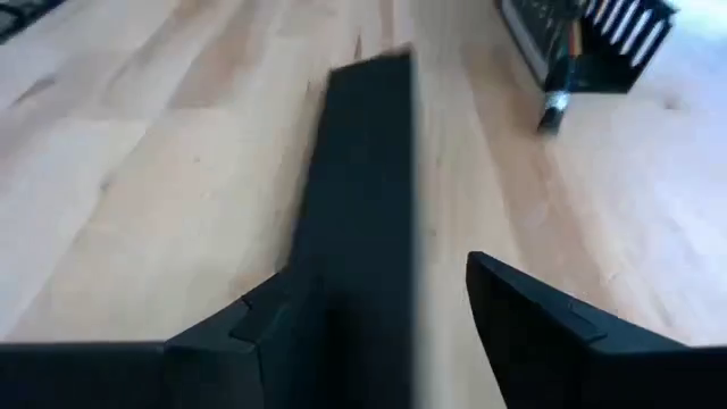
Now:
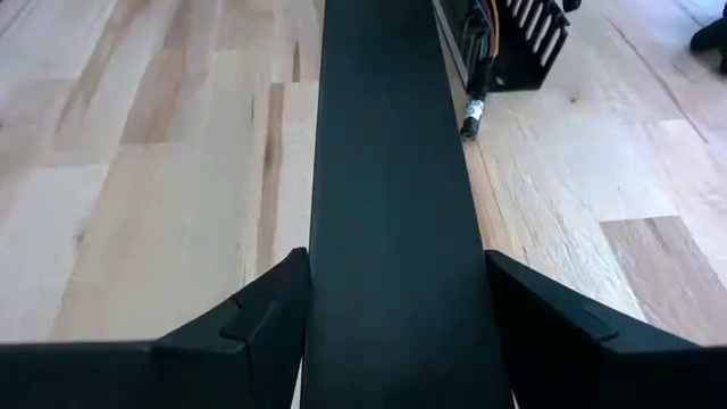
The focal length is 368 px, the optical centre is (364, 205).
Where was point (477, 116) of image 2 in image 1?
[561, 107]
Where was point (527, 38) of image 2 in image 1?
[613, 42]
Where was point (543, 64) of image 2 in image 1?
[635, 63]
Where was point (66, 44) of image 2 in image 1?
[133, 24]
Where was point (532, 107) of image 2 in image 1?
[618, 111]
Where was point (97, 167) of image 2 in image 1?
[137, 124]
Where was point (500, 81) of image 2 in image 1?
[581, 83]
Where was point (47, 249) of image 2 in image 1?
[65, 195]
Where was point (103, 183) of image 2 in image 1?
[140, 139]
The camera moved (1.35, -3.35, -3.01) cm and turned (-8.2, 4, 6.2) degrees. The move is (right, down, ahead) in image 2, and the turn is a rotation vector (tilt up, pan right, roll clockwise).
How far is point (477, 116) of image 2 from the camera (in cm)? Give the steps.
Match in image 1: (561, 107)
Lens distortion: small
With the camera's turn undone = (561, 107) rotated by (8.2, -4, -6.2) degrees = (524, 32)
Disparity in y = 32 - 116 = -84 px
Pixels from centre = 32 - 205 = -173 px
Depth = (focal length · move down - pixels from centre · move ahead) / disparity = (368 · (-3.35) - (-173) · (-3.01)) / (-84) = (-1232.8 - 520.73) / (-84) = -1753.53 / (-84) = 20.9 cm
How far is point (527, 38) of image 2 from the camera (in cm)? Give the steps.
Match in image 1: (613, 42)
Lens distortion: small
With the camera's turn undone = (613, 42) rotated by (8.2, -4, -6.2) degrees = (573, -43)
Disparity in y = -43 - 38 = -81 px
Pixels from centre = -43 - 205 = -248 px
Depth = (focal length · move down - pixels from centre · move ahead) / disparity = (368 · (-3.35) - (-248) · (-3.01)) / (-81) = (-1232.8 - 746.48) / (-81) = -1979.28 / (-81) = 24.4 cm
